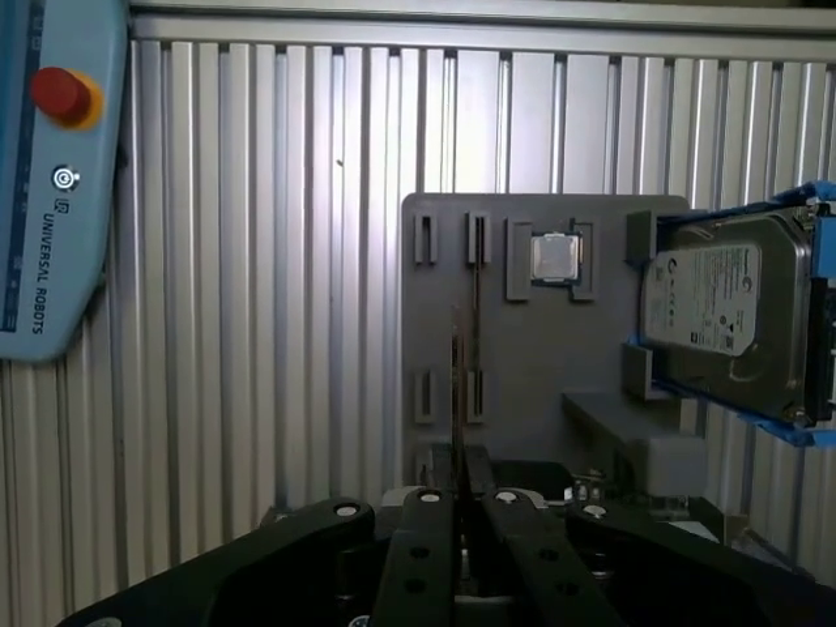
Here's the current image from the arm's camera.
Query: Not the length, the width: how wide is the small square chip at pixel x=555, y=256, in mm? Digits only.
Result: 35
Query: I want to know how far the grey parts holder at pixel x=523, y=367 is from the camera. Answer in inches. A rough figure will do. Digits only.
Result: 15
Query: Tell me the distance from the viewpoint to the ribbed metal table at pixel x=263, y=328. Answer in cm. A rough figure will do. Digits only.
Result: 37
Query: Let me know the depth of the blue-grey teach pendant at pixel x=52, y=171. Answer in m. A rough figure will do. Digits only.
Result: 0.33
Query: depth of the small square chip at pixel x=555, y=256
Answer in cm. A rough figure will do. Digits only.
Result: 36
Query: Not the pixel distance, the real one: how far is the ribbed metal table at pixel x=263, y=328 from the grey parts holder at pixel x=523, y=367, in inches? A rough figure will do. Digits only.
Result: 7
